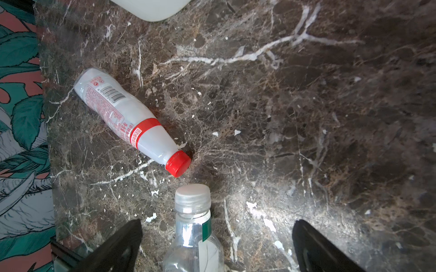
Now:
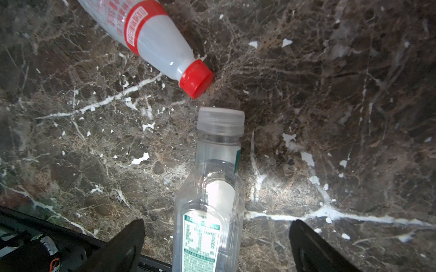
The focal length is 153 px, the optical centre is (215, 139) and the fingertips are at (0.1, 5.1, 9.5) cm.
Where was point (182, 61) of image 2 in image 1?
[166, 153]
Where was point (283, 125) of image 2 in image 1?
[245, 194]
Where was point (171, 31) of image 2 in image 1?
[159, 136]
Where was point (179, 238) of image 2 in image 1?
out of view
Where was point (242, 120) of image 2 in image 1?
[205, 198]
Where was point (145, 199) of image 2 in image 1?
[156, 252]
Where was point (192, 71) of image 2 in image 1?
[173, 159]
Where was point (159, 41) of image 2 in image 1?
[151, 144]
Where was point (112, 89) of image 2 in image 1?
[132, 165]
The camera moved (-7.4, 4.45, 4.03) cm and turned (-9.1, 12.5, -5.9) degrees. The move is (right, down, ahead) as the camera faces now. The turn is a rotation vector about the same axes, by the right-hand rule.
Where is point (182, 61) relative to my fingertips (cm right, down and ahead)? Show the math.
Same point in image 1: (166, 153)
Lens distortion: small, but non-square pixels can throw off triangulation
Estimated depth ≈ 13.2 cm
Right of the camera ≈ -2.9 cm
Down from the camera ≈ -6.3 cm
Offset = (right, down, depth) - fingertips = (-2.9, -6.3, 13.2) - (0.1, 5.1, 9.5) = (-3.0, -11.4, 3.7) cm
Between the fingers? no
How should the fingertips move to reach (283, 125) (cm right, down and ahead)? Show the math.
Same point in image 1: (245, 194)
Lens distortion: small
Corrected for the turn = (245, 194) rotated by (9.1, -12.5, 5.9) degrees = (206, 168)
Parallax in x = 206 - 283 = -77 px
Pixels from centre = 206 - 215 = -9 px
Depth = (focal length · move right - pixels from centre · move ahead) / parallax = (153 · (-7.4) - (-9) · 4.03) / (-77) = (-1132.2 - (-36.27)) / (-77) = -1095.93 / (-77) = 14.2 cm
Right of the camera = (x - centre x) · depth / focal length = (283 - 215) · 14.2 / 153 = 6.3 cm
Down from the camera = (y - centre y) · depth / focal length = (125 - 139) · 14.2 / 153 = -1.3 cm
Offset = (right, down, depth) - fingertips = (6.3, -1.3, 14.2) - (0.1, 5.1, 9.5) = (6.2, -6.4, 4.7) cm
Between the fingers? no
